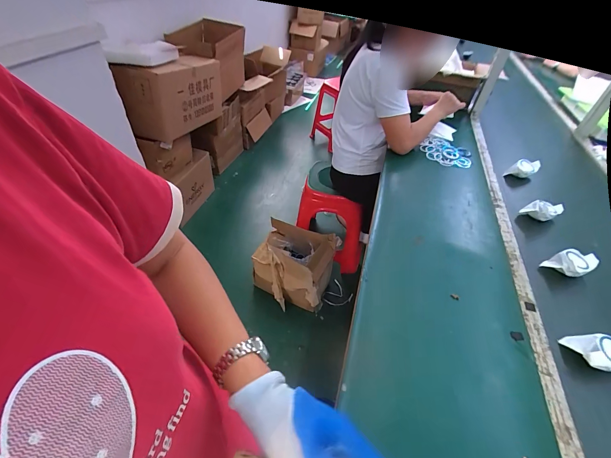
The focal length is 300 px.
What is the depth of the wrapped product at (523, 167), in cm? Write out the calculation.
Edge pixels: (502, 176), (540, 162)
Physical span ~ 14.1 cm
Apparent span = sqrt((540 - 502)**2 + (176 - 162)**2) = 40 px
Depth = focal length * physical span / apparent span = 300 * 14.1 / 40 = 105.8 cm
